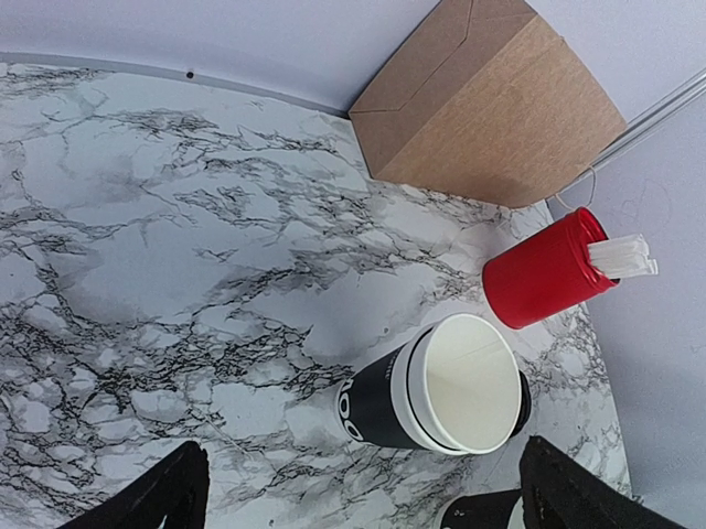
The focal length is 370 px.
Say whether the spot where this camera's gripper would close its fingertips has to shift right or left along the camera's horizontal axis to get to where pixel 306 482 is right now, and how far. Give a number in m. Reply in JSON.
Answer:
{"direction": "left", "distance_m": 0.041}

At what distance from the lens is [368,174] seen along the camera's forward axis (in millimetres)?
436

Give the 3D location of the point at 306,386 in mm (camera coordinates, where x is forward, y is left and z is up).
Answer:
(283, 42, -91)

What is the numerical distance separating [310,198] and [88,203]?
0.212 meters

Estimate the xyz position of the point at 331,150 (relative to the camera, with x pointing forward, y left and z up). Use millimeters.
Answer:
(419, 33, 142)

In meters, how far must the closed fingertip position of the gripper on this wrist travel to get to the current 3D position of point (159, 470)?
0.054

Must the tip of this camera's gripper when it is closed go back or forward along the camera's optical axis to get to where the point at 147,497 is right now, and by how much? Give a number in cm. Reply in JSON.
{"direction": "back", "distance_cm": 3.1}

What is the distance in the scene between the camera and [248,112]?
1.230 ft

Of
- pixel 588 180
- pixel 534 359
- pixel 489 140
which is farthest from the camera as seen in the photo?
pixel 588 180

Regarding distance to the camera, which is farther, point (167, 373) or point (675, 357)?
point (675, 357)

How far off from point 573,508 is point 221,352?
0.247m

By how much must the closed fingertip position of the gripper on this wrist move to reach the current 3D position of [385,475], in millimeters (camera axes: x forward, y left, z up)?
(191, -21, -120)

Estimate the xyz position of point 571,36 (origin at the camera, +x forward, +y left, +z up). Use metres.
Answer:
(0.398, -0.303, 0.335)

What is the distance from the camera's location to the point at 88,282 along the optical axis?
22.2cm

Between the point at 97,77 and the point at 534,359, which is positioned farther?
the point at 534,359

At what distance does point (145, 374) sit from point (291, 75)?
374 mm

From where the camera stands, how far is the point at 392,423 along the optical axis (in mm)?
215

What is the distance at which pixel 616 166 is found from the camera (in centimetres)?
65.3

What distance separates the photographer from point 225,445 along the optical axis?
231mm

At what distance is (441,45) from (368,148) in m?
0.152

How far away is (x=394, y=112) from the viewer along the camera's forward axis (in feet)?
1.305

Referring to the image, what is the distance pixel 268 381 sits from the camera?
269 mm

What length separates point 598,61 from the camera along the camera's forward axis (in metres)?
0.441

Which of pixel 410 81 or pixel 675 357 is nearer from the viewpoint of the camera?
pixel 410 81

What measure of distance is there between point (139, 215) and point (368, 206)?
0.789ft

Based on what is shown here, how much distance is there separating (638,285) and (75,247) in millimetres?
866

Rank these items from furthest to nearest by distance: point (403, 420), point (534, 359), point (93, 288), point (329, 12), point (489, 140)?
point (534, 359) → point (489, 140) → point (329, 12) → point (93, 288) → point (403, 420)
